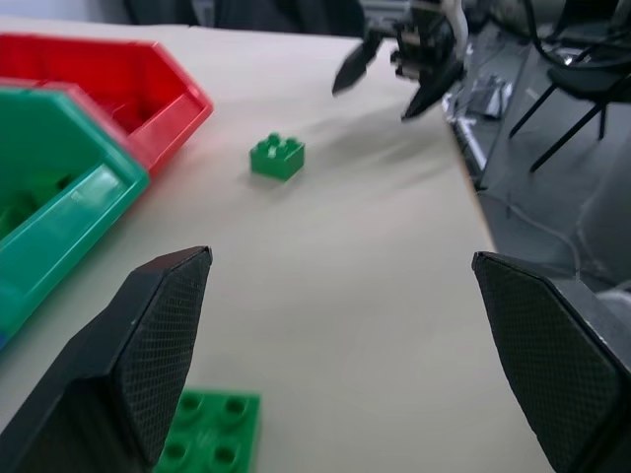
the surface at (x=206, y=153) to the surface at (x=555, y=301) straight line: 0.30 metres.
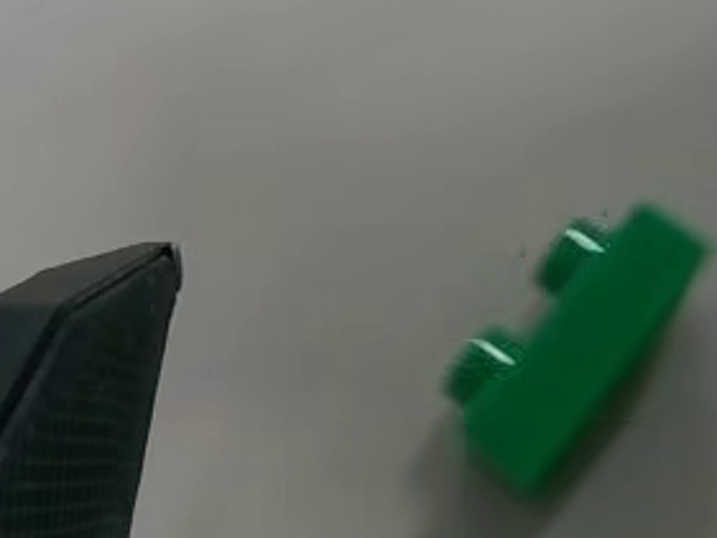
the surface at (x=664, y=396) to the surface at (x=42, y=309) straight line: 0.07 metres.
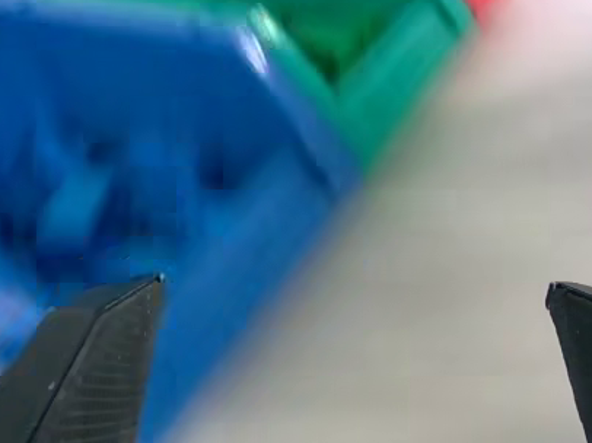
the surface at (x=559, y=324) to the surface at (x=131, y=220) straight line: 0.17 metres.
